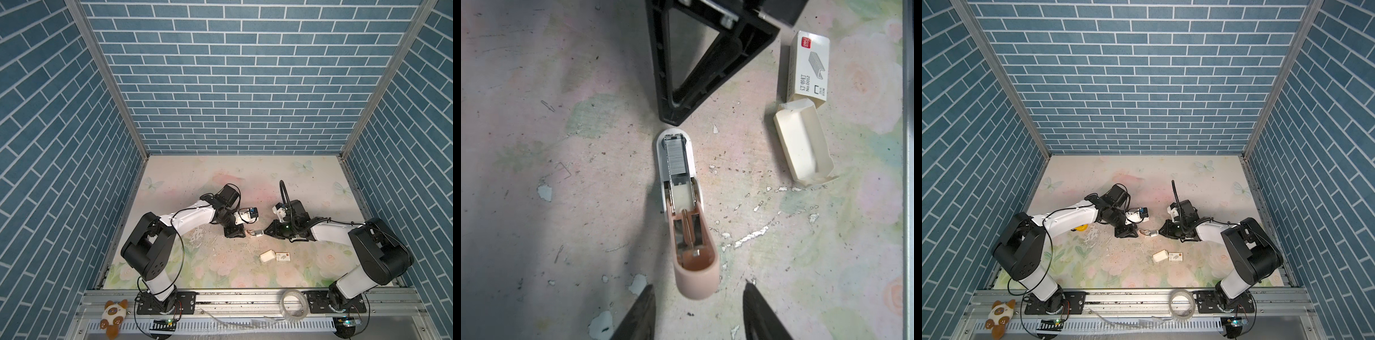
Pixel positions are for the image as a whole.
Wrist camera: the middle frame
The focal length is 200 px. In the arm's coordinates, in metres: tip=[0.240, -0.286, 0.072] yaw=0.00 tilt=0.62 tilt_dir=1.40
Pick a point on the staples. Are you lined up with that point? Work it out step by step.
Staples: pixel (675, 159)
Spot straight below the gripper: (696, 291)
Gap right in the image ≈ -0.010 m
Gap up in the image ≈ 0.066 m
Image right, in the arm's axes = (cos(yaw), sin(yaw)) = (cos(0.00), sin(0.00)) = (1.000, 0.000)
Image up, in the arm's axes = (-sin(yaw), cos(yaw)) = (0.000, 1.000)
Move = gap right × image right + gap up × image up = -0.010 × (1.000, 0.000) + 0.066 × (0.000, 1.000) = (-0.010, 0.066) m
New position = tip + move = (0.240, -0.286) + (-0.010, 0.066) = (0.230, -0.220) m
Distance to move = √((-0.010)² + 0.066²) = 0.067 m
Lined up (within 0.02 m)? 0.067 ≥ 0.02, so no
